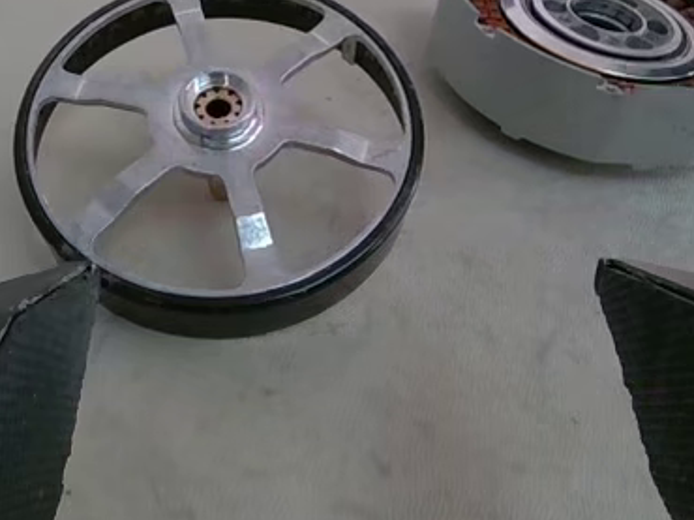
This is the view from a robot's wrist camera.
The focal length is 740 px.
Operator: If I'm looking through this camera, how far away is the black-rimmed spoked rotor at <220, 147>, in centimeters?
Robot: Roughly 14.4 cm from the viewpoint.
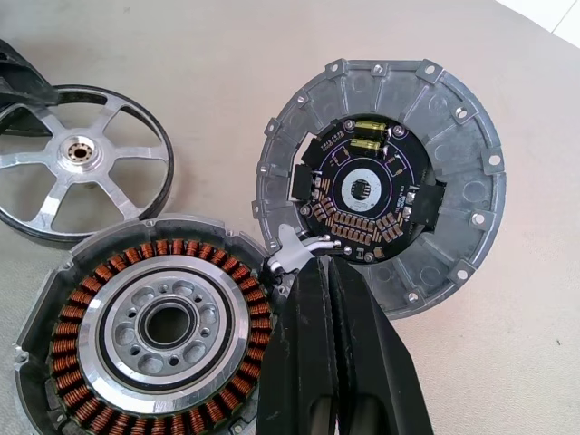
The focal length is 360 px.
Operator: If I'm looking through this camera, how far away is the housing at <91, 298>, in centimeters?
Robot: Roughly 13.4 cm from the viewpoint.
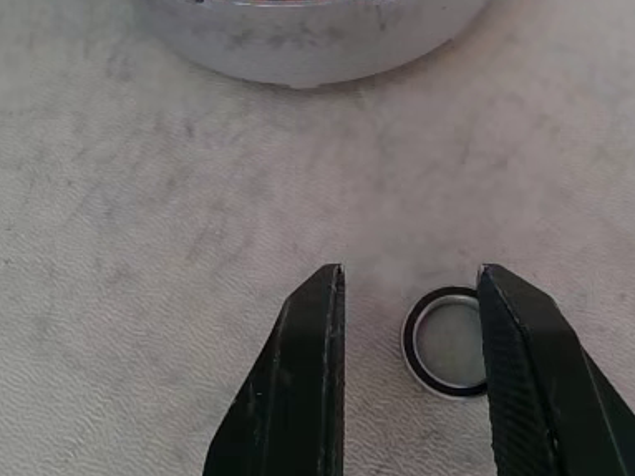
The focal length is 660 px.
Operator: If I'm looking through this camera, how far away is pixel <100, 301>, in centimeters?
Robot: Roughly 12.8 cm from the viewpoint.
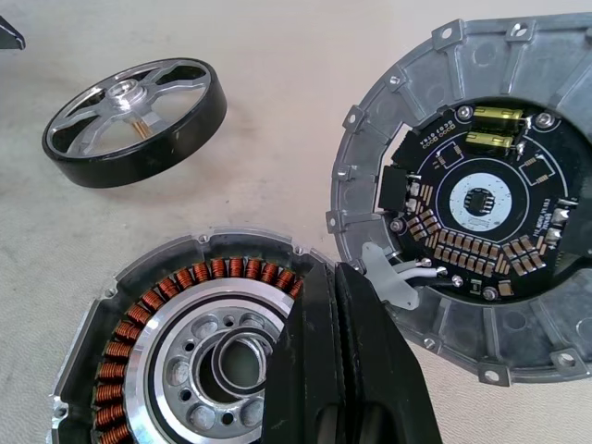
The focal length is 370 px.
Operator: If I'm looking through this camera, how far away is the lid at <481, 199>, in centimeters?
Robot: Roughly 9.6 cm from the viewpoint.
